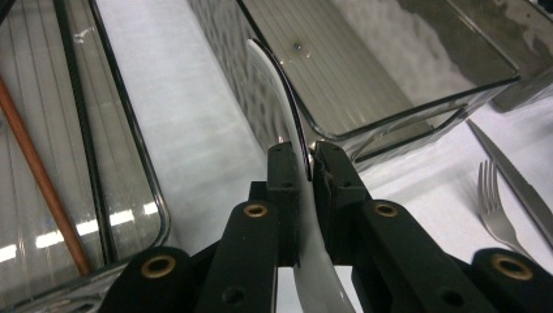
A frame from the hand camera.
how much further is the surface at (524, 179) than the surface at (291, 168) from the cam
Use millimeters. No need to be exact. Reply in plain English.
Compared with the surface at (291, 168), the surface at (524, 179) is farther from the lens by 148 millimetres.

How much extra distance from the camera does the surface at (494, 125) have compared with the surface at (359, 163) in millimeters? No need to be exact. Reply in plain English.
The depth gap between the surface at (359, 163) and the farther surface at (494, 125) is 83 millimetres.

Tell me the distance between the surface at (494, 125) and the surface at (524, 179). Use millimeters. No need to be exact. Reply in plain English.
The surface at (494, 125) and the surface at (524, 179) sit about 55 millimetres from each other.

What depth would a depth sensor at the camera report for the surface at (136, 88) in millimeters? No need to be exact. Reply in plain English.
The distance between the camera and the surface at (136, 88) comes out to 207 millimetres.

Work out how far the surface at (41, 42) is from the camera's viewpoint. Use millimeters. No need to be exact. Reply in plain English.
The image puts the surface at (41, 42) at a depth of 206 millimetres.

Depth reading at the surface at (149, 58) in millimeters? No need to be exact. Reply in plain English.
Seen from the camera, the surface at (149, 58) lies at a depth of 223 millimetres.

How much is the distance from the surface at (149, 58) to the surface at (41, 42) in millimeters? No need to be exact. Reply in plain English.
The straight-line distance between the surface at (149, 58) and the surface at (41, 42) is 74 millimetres.

